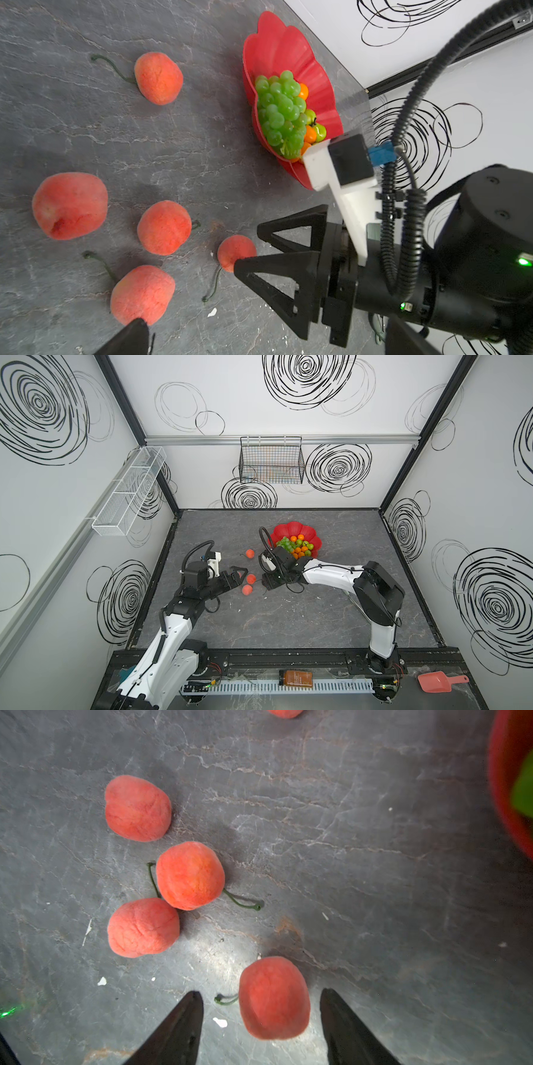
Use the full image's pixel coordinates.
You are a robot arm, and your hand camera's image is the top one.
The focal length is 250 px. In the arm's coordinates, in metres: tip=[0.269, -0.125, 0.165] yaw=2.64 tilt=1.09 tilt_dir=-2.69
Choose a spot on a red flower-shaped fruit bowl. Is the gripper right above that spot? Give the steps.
Red flower-shaped fruit bowl: at (280, 43)
Going straight down, the gripper lands at: (124, 308)
Offset right in the picture ≈ 0.168 m
Offset up in the picture ≈ 0.350 m
Picture right, in the arm's axes = (cos(yaw), sin(yaw)) = (cos(2.64), sin(2.64)) = (-0.877, 0.481)
Picture up, in the arm's axes = (-sin(yaw), cos(yaw)) = (-0.481, -0.877)
Move = offset right × picture right + offset up × picture up = 0.168 × (-0.877, 0.481) + 0.350 × (-0.481, -0.877) = (-0.316, -0.226) m
New position = tip + move = (0.269, -0.125) + (-0.316, -0.226) = (-0.047, -0.351) m
Length of the move = √((-0.316)² + (-0.226)²) = 0.388 m
Lined up (within 0.02 m)? 0.388 ≥ 0.02, so no
